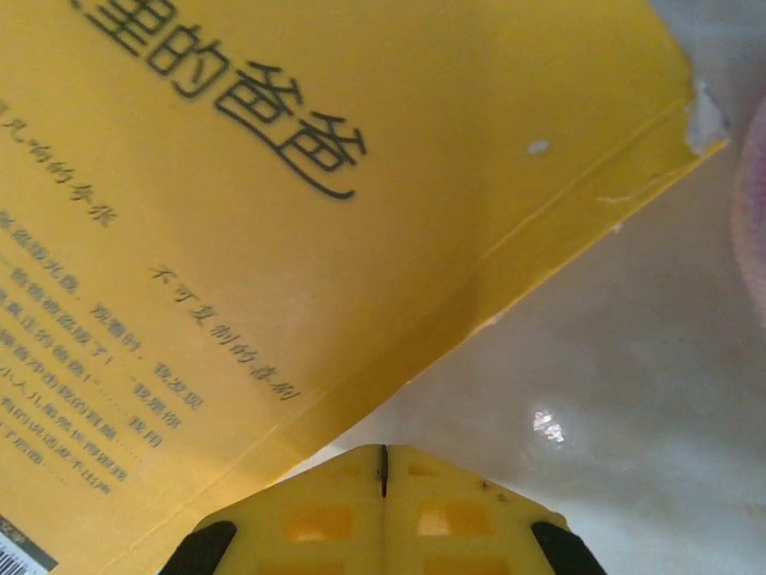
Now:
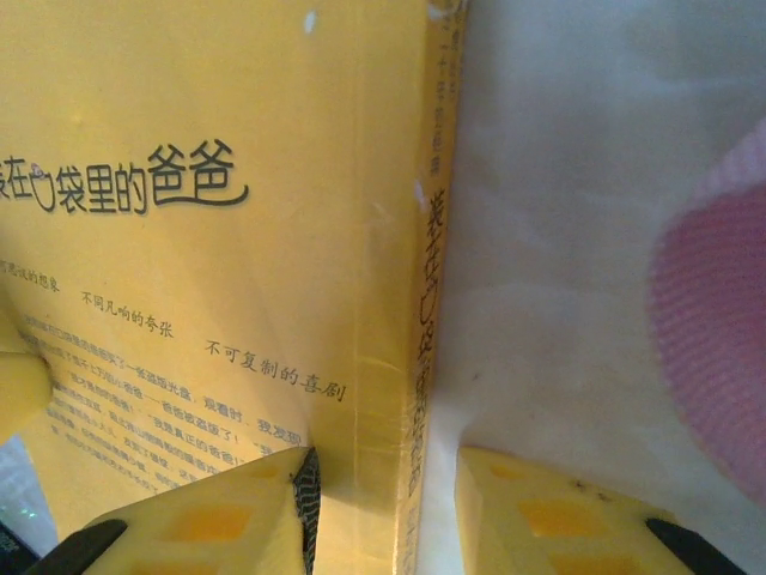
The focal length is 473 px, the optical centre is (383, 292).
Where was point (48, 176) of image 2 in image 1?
out of view
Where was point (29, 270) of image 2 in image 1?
out of view
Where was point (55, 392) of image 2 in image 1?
out of view
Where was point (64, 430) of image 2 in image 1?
out of view
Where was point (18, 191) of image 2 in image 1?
out of view
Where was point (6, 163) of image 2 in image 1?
out of view
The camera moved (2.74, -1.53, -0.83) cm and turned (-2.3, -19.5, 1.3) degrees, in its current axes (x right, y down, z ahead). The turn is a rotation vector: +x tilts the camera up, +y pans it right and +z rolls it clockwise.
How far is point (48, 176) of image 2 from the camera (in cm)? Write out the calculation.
In image 1: out of view, so can't triangulate
Depth: about 10.4 cm
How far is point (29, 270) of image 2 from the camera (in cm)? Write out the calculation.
In image 1: out of view, so can't triangulate
Depth: about 12.3 cm
